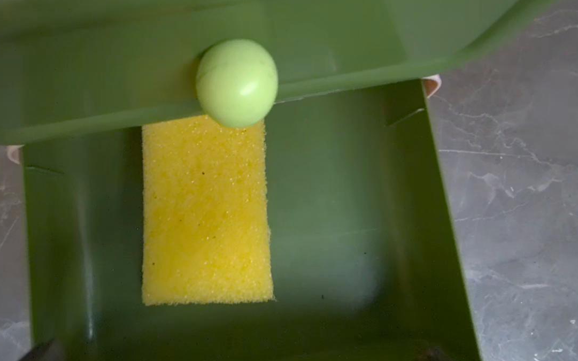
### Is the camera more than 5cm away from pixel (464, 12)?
yes

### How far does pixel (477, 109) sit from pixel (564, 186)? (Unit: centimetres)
~8.6cm

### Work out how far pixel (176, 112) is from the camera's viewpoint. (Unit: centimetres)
~12.6cm

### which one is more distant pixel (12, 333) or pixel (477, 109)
pixel (477, 109)

